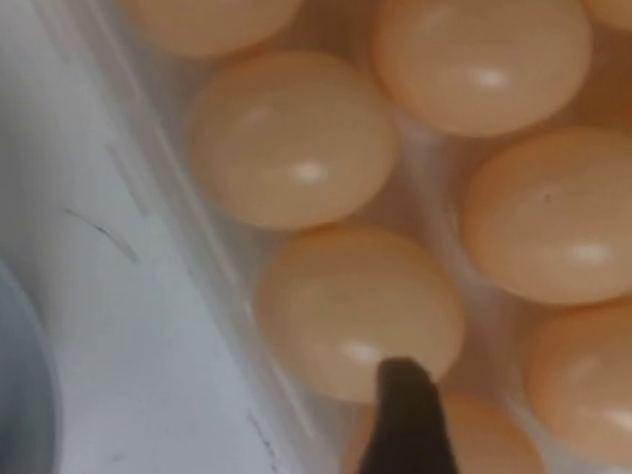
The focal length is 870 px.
> Determine whether the spot at pixel 451,229 is located at a distance greater than 49 centimeters from the camera.
No.
> How far from the camera would you say the spot at pixel 520,101 is?
21.2 centimeters.
> Estimate the distance from the camera to the spot at pixel 17,433.
22.8 centimeters.
> How far away does the spot at pixel 114,391 sit from the point where this was shot?
24.4 centimeters.
